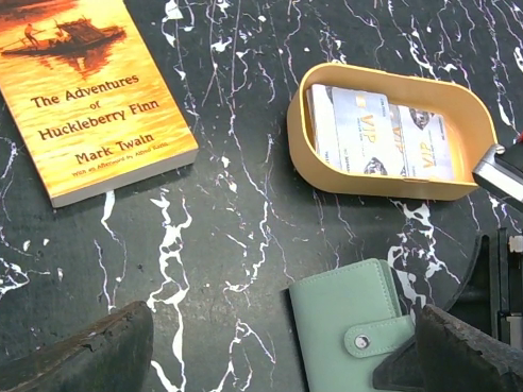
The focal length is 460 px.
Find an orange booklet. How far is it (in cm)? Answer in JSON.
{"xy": [102, 128], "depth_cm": 31.9}
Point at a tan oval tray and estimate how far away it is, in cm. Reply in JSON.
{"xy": [435, 96], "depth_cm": 42.6}
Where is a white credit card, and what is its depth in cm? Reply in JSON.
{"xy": [425, 135], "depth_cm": 43.0}
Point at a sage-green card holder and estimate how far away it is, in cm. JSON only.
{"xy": [353, 326], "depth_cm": 31.2}
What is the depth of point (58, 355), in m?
0.10
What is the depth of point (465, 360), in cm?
10.8
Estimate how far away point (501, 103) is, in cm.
49.3
